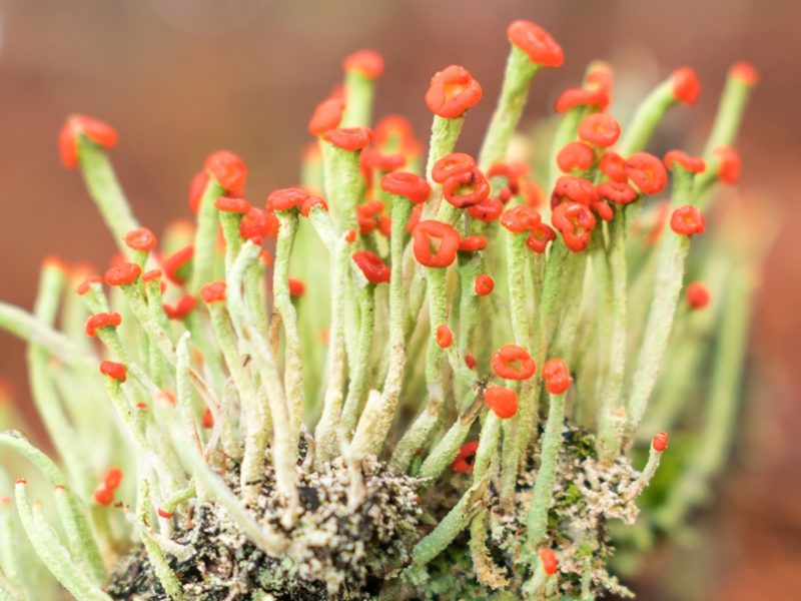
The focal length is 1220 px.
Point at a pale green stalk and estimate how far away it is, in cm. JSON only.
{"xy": [288, 322], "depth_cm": 7.4}
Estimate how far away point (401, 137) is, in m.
0.101
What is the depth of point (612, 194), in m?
0.076
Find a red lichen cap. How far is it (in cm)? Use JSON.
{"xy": [88, 131], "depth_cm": 8.8}
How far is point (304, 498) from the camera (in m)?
0.071
